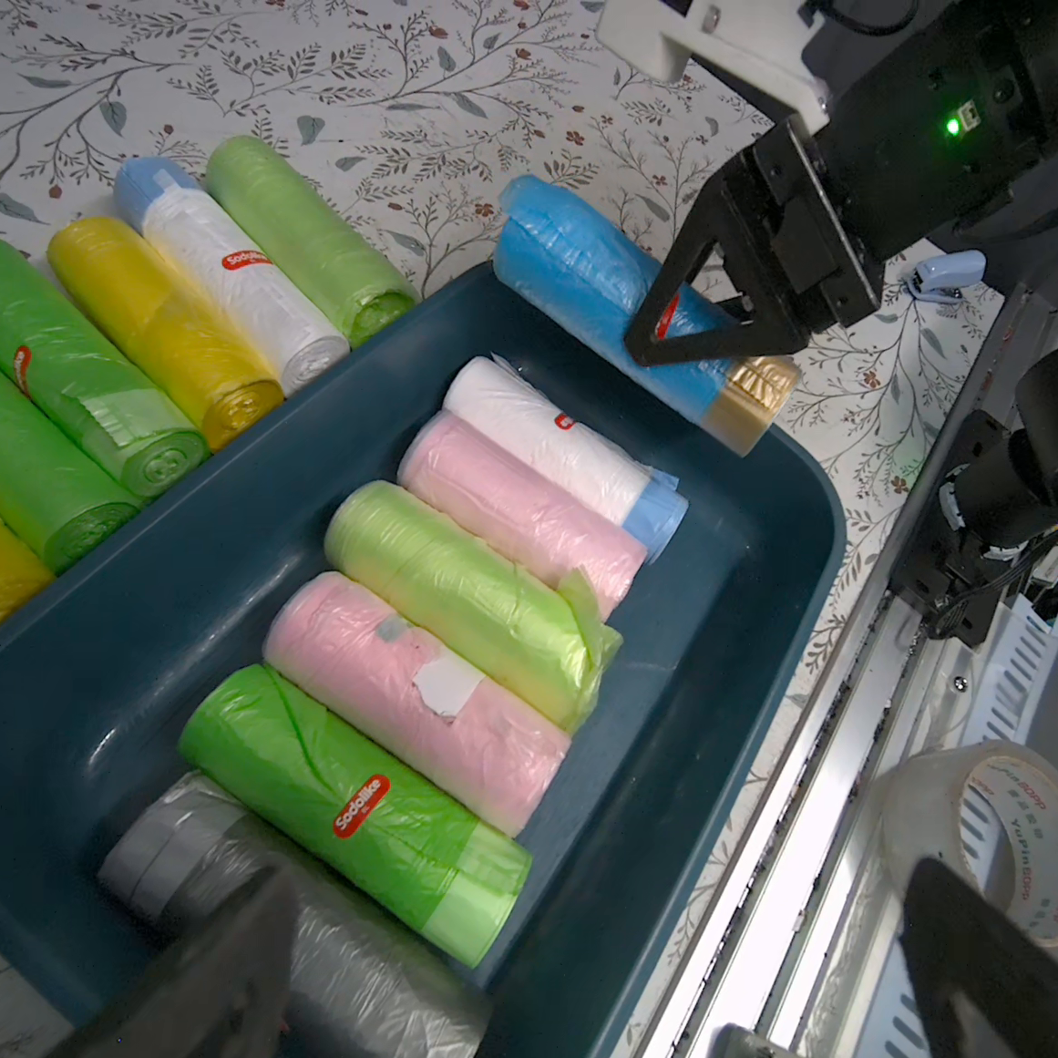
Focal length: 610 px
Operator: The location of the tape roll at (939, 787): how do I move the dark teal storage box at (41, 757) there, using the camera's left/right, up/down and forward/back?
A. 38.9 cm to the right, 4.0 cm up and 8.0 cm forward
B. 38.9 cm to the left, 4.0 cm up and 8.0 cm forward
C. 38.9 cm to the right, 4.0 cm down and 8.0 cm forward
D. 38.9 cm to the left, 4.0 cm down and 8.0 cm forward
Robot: C
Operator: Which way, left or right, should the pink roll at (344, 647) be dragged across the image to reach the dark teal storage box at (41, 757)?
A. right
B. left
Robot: B
